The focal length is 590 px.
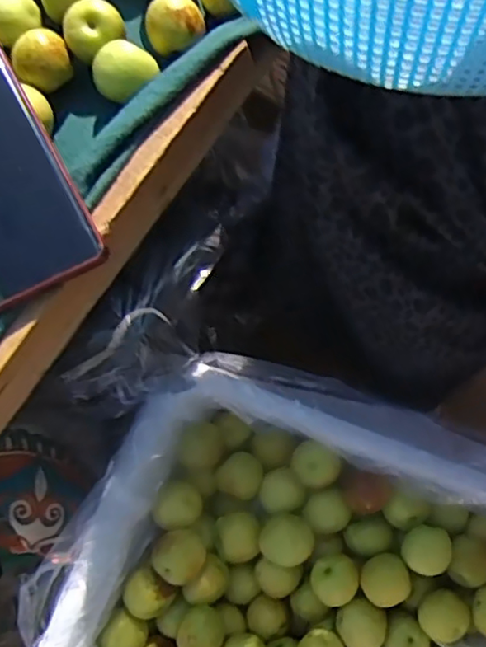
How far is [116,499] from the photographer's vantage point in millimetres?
456

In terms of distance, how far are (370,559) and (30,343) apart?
0.32m

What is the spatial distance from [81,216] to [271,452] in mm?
281

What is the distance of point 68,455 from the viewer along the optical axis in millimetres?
536

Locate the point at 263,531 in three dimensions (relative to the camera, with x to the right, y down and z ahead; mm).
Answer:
(19, 175, 487)

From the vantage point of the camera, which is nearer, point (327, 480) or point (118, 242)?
point (118, 242)

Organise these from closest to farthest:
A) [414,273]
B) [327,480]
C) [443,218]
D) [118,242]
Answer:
[443,218], [414,273], [118,242], [327,480]

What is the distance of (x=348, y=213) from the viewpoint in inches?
12.91

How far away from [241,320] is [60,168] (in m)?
0.28

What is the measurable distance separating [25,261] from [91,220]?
0.04 metres

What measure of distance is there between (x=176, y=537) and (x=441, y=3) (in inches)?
16.66

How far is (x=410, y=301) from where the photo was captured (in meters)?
0.36

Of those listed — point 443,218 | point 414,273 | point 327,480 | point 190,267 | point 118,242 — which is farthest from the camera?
point 327,480

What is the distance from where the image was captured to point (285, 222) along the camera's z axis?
0.47m

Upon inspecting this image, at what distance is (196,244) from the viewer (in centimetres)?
43.4

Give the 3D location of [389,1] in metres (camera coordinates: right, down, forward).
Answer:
(0.046, -0.100, 0.184)

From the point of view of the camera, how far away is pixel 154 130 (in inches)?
14.77

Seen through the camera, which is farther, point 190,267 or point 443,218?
point 190,267

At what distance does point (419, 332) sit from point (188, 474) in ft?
0.80

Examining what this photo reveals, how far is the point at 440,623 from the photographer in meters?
0.45

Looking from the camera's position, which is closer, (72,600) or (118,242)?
(118,242)

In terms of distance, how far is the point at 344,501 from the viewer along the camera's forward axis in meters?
0.49

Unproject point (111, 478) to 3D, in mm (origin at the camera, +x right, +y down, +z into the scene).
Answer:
(-97, 119, 457)
